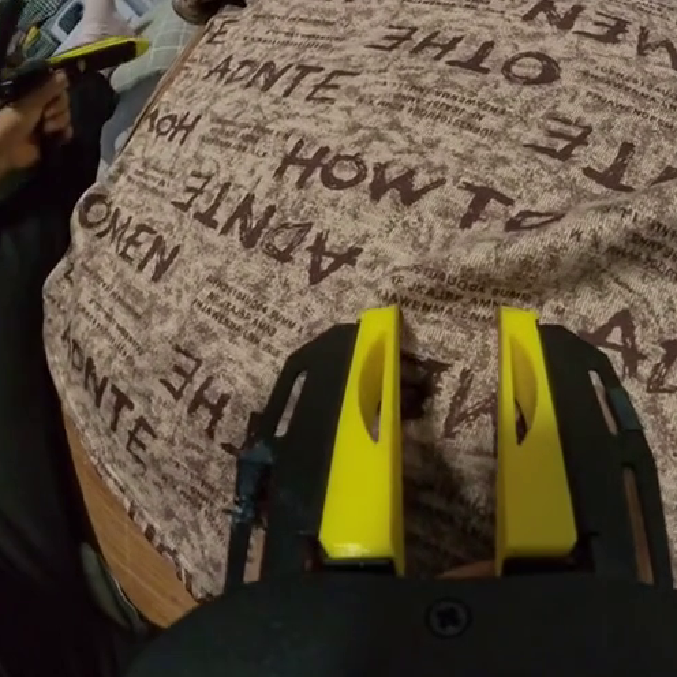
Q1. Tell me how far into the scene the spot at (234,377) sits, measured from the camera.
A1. Estimated at 23 cm.

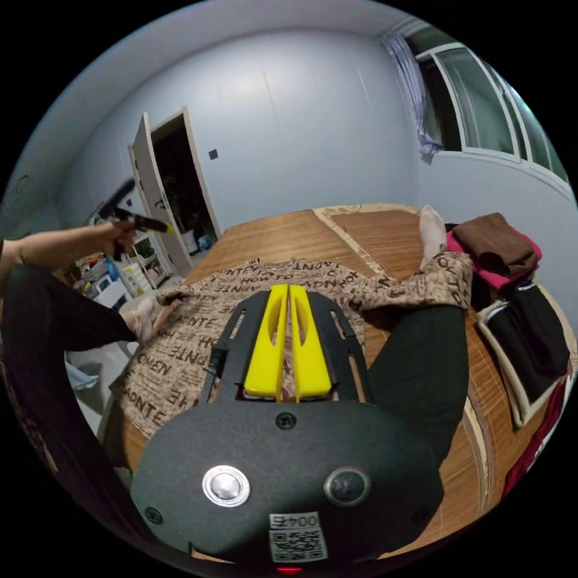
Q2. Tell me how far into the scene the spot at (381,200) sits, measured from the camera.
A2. Estimated at 173 cm.

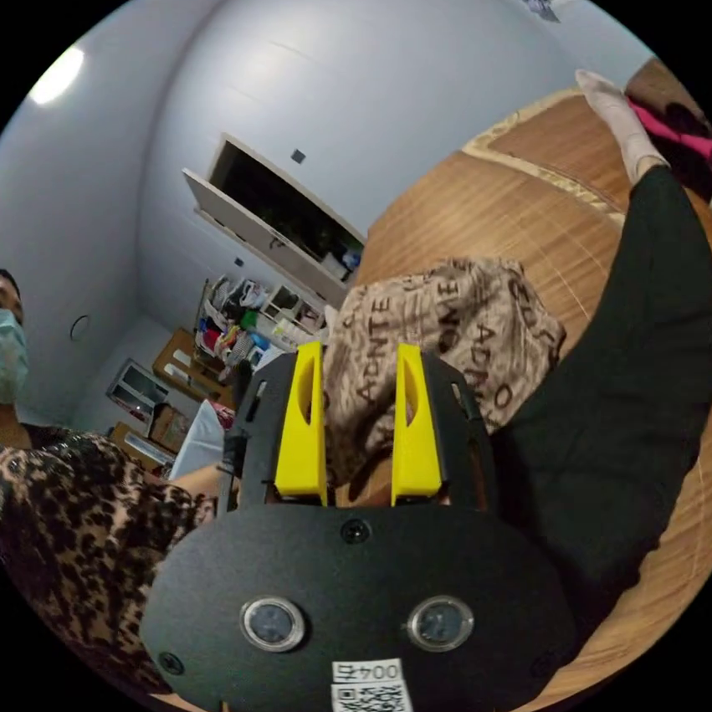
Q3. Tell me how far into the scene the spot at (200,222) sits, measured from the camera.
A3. Estimated at 236 cm.

